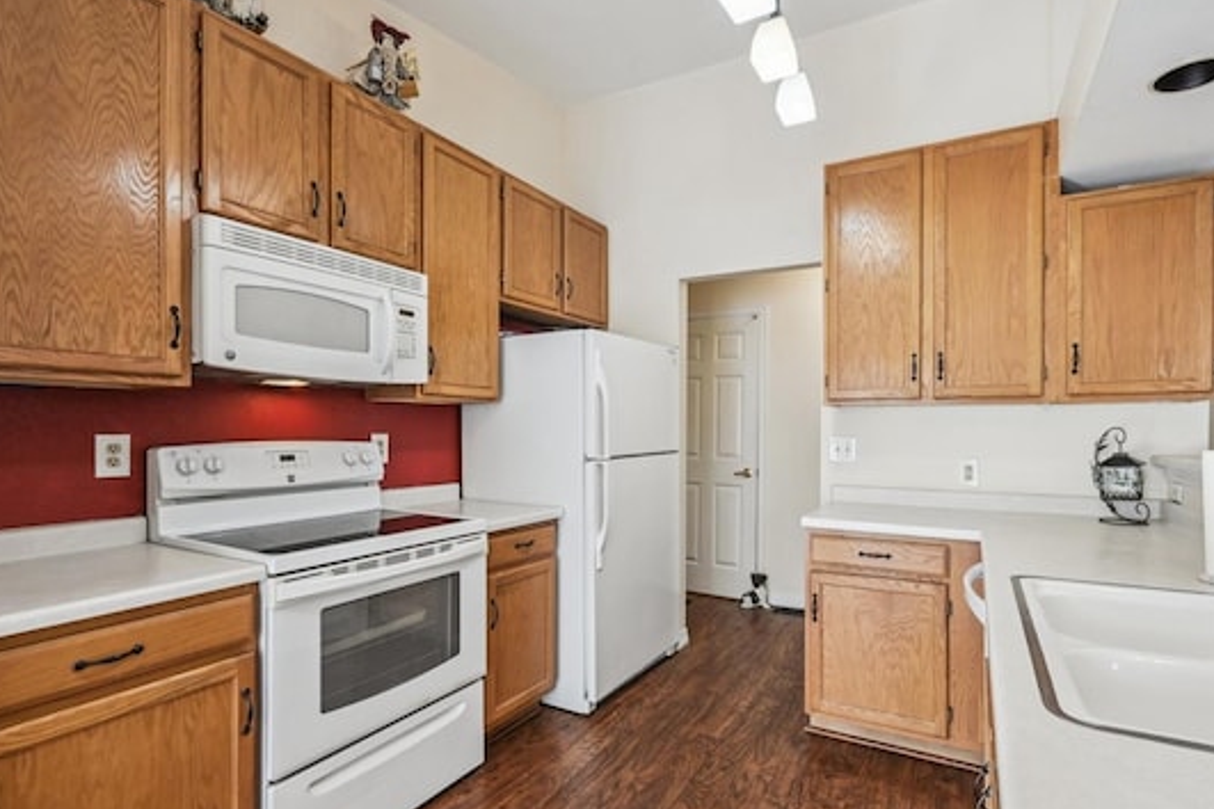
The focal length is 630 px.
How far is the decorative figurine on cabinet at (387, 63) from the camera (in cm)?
241.8
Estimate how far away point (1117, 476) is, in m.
2.271
